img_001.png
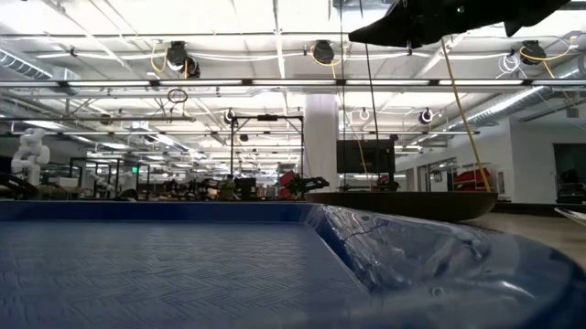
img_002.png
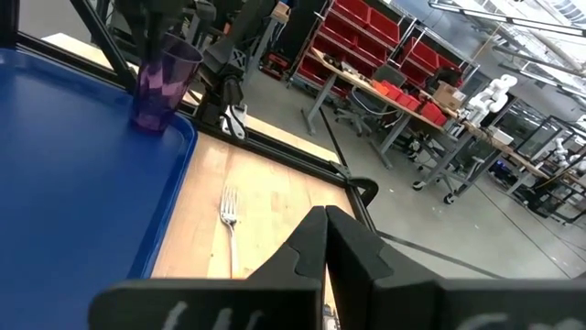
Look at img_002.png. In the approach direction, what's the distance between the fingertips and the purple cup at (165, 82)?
About 15.1 inches, forward only.
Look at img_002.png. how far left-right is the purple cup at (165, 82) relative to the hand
That's 8.5 inches left.
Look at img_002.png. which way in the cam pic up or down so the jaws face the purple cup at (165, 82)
Should be up.
